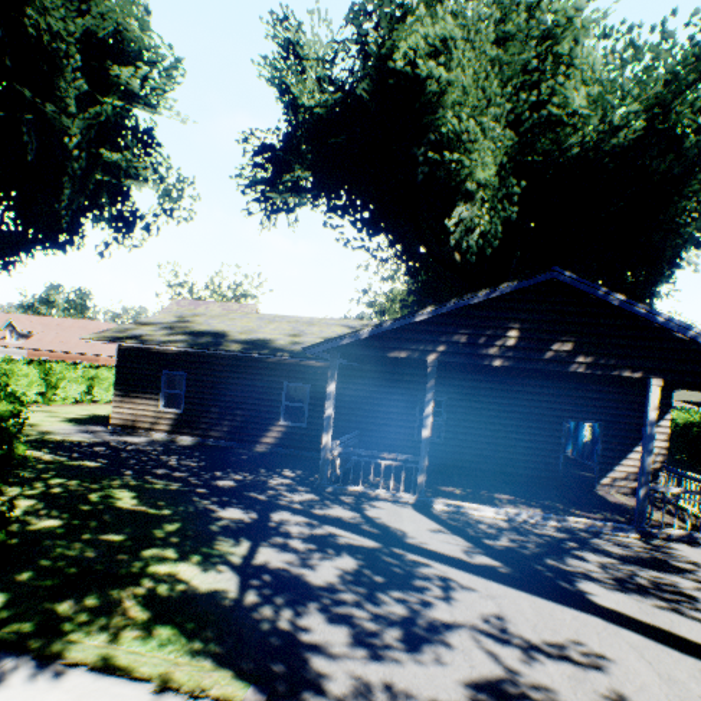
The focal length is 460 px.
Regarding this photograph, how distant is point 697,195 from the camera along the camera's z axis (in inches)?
687

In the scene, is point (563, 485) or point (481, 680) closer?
point (481, 680)

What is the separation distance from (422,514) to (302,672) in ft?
21.2

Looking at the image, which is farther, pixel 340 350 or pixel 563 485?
pixel 563 485

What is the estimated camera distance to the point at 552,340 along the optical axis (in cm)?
1082

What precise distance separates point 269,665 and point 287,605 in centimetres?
123

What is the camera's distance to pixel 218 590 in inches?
225

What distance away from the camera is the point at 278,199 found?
26.0 metres

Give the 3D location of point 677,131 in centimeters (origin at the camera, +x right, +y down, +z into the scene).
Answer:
(1227, -812, 1796)

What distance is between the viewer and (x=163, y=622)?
487 cm

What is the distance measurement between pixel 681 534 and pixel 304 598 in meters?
8.99

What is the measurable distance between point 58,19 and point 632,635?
84.8ft

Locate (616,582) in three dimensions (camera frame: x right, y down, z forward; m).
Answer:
(4.38, 3.82, 7.19)

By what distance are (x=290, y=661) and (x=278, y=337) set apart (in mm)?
14653

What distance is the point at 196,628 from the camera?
4.81 metres

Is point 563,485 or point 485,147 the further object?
point 485,147

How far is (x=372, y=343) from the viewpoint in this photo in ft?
38.2

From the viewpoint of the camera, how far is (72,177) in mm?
27736

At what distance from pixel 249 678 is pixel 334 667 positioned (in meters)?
0.85

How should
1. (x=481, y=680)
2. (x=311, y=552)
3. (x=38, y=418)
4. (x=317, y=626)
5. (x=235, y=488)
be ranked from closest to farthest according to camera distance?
1. (x=481, y=680)
2. (x=317, y=626)
3. (x=311, y=552)
4. (x=235, y=488)
5. (x=38, y=418)

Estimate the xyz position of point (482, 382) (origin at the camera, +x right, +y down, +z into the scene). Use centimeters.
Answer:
(458, 115, 1584)

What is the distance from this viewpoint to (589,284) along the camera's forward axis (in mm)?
10219

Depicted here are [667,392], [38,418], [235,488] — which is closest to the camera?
[235,488]
